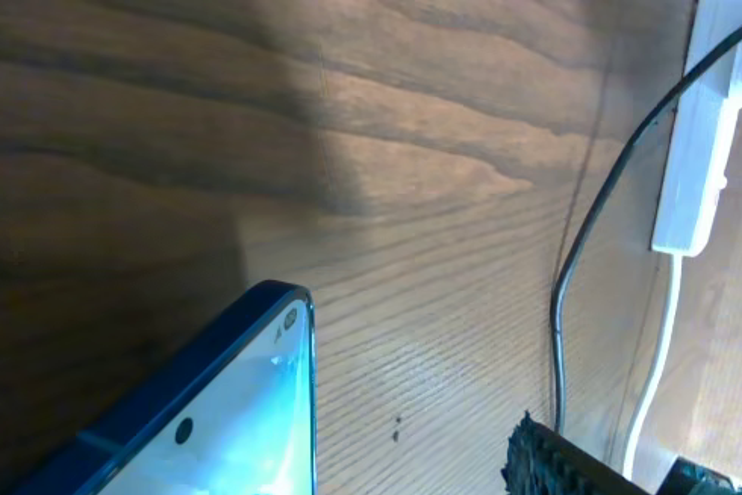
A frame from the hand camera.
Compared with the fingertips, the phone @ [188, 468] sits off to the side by 0.018 m to the left.
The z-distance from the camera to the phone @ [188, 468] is 0.072 m.
